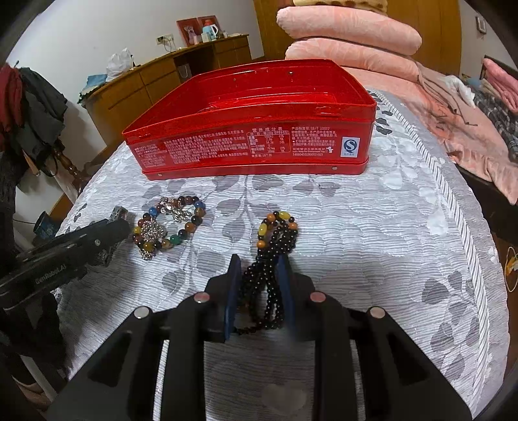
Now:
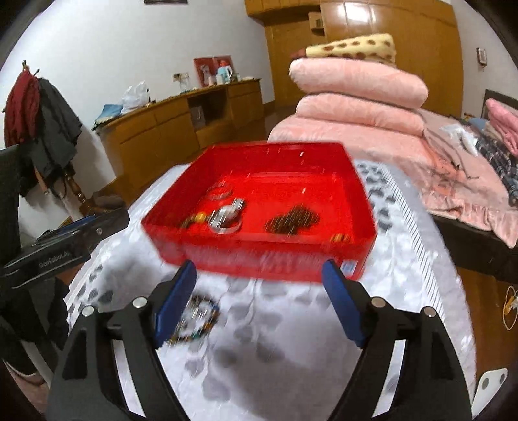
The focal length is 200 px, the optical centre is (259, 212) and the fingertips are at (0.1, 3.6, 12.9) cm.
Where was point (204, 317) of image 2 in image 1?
[187, 218]
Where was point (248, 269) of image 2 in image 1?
[237, 158]
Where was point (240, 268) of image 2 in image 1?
[227, 161]
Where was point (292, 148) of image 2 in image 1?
[281, 66]
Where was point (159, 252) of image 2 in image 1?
[142, 166]
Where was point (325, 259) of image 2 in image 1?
[322, 132]
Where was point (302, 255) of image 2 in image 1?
[295, 127]
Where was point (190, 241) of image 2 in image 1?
[171, 132]
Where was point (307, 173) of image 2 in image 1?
[299, 93]
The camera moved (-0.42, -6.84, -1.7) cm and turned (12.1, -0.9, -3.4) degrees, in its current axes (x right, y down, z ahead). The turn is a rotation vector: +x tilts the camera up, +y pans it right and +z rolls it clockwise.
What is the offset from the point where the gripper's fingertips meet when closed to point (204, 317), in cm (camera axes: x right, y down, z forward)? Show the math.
Match in image 1: (187, 218)
Lens distortion: too large to triangulate
Depth by eye ~ 17.5 cm
Right of the camera ~ -5.5 cm
Down from the camera ~ 10.4 cm
Offset = (right, down, depth) - fingertips = (-5.5, 10.4, 17.5) - (0.1, 3.6, 12.9) = (-5.6, 6.8, 4.6) cm
Between the fingers? no
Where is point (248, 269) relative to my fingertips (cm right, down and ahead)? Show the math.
Match in image 1: (237, 158)
Lens distortion: small
With the camera's turn undone = (237, 158) rotated by (-12.1, 0.9, 3.4) degrees = (243, 200)
Disparity in y = 200 - 269 = -69 px
Pixels from centre = 200 - 212 = -12 px
Depth = (focal length * move down - pixels from centre * move ahead) / disparity = (200 * (-6.84) - (-12) * (-1.7)) / (-69) = (-1368 - 20.4) / (-69) = -1388.4 / (-69) = 20.1 cm
Right of the camera ~ -1.2 cm
Down from the camera ~ 5.9 cm
Offset = (right, down, depth) - fingertips = (-1.2, 5.9, 20.1) - (0.1, 3.6, 12.9) = (-1.3, 2.3, 7.2) cm
Between the fingers? no
